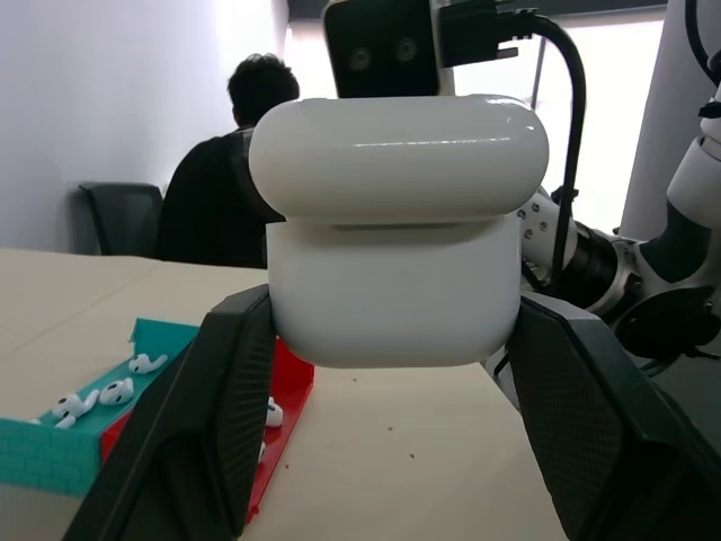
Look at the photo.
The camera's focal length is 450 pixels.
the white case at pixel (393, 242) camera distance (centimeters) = 8.4
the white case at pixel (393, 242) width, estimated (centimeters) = 5.0
